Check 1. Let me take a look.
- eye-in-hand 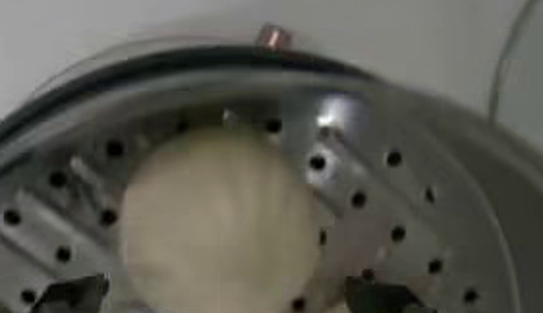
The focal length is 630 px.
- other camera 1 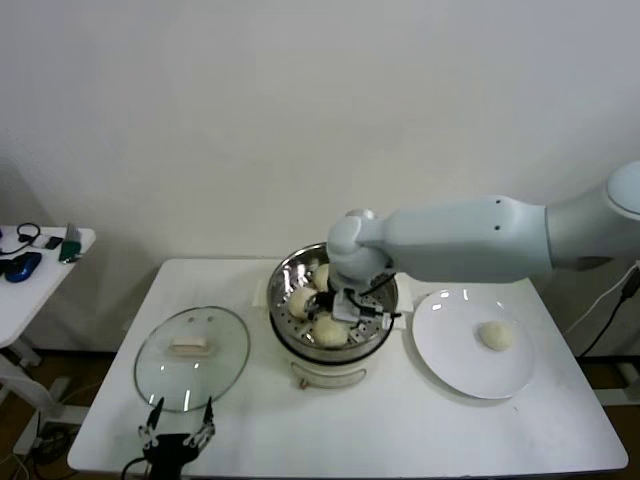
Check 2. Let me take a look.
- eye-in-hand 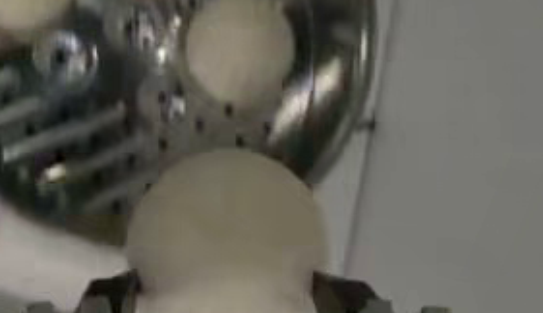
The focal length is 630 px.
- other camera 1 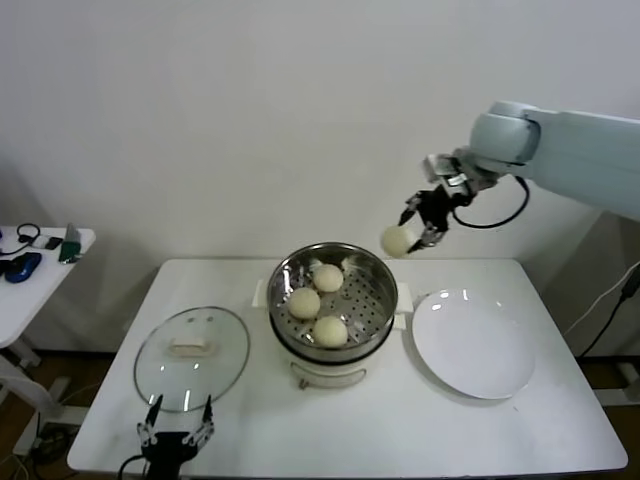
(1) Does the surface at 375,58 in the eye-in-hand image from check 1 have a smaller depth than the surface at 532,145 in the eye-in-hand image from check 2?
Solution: Yes.
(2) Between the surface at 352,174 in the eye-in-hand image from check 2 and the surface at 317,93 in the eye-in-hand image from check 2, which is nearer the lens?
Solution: The surface at 317,93 in the eye-in-hand image from check 2.
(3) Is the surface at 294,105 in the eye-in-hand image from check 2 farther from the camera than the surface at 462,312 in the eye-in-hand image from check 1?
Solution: Yes.
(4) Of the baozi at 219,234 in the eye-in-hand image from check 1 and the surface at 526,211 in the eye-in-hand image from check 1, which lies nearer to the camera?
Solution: The baozi at 219,234 in the eye-in-hand image from check 1.
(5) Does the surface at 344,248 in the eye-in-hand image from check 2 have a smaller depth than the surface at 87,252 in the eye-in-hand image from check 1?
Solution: No.
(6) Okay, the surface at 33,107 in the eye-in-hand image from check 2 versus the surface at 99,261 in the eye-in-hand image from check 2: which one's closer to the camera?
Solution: The surface at 99,261 in the eye-in-hand image from check 2.
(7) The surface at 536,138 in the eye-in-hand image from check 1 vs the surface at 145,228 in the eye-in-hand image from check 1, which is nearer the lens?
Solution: The surface at 145,228 in the eye-in-hand image from check 1.
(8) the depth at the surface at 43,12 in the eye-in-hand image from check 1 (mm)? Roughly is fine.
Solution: Approx. 348 mm.
